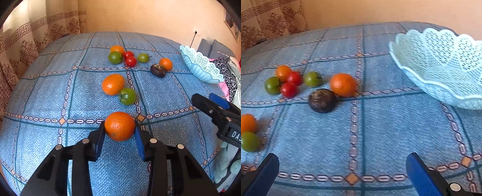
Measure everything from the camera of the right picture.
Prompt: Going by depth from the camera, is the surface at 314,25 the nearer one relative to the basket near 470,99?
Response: no

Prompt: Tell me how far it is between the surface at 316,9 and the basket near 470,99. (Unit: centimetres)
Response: about 118.6 centimetres

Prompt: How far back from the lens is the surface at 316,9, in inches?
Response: about 39.7 inches

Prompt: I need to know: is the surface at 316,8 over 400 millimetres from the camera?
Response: yes

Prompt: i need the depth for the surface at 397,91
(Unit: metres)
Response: about 0.233 metres

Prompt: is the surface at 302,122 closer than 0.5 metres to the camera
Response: yes

